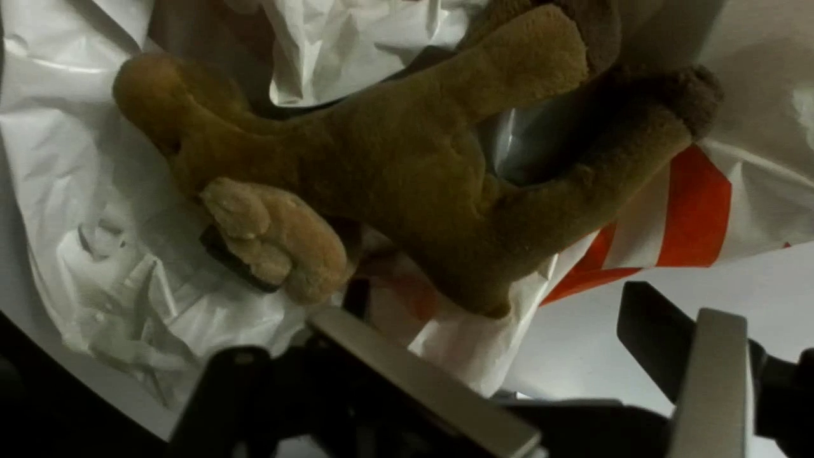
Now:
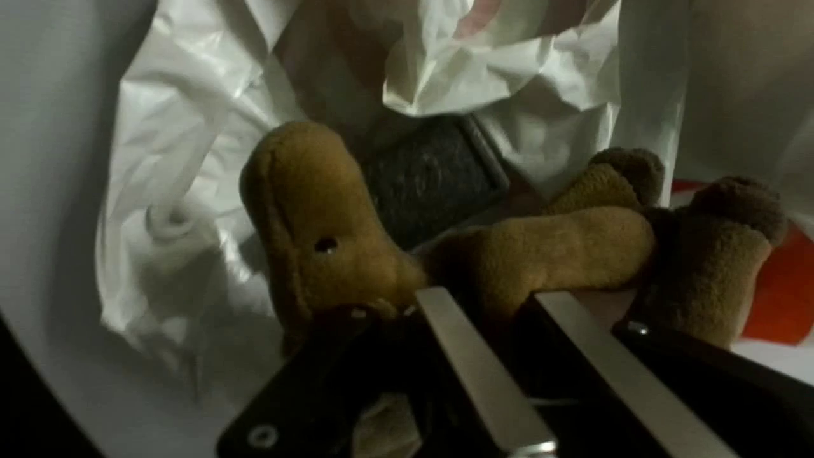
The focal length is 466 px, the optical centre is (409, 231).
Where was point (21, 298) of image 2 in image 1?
[40, 319]
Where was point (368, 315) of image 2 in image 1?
moved
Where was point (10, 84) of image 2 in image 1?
out of view
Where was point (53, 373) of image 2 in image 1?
[91, 373]
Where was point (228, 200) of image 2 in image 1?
hidden
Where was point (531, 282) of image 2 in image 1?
moved
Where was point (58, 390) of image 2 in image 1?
[99, 386]
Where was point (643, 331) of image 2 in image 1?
on the gripper
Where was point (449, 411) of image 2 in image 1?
on the gripper
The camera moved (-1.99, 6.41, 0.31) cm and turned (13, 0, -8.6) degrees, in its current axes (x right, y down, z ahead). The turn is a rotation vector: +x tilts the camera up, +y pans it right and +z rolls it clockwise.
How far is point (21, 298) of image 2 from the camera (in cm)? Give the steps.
Match in image 1: (40, 319)
Lens distortion: small
Corrected for the turn = (40, 319) rotated by (-13, 0, 8.6) degrees = (1, 373)
Shift in y = 373 − 298 = 75 px
Pixels from centre = 373 − 231 = 142 px
Depth = (focal length × move down − pixels from centre × move ahead) / shift = (466 × 6.41 − 142 × 0.31) / 75 = (2987.06 − 44.02) / 75 = 2943.04 / 75 = 39.2 cm
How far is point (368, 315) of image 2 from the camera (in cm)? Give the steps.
Match in image 1: it moved, so can't triangulate
Estimated depth ≈ 12.3 cm
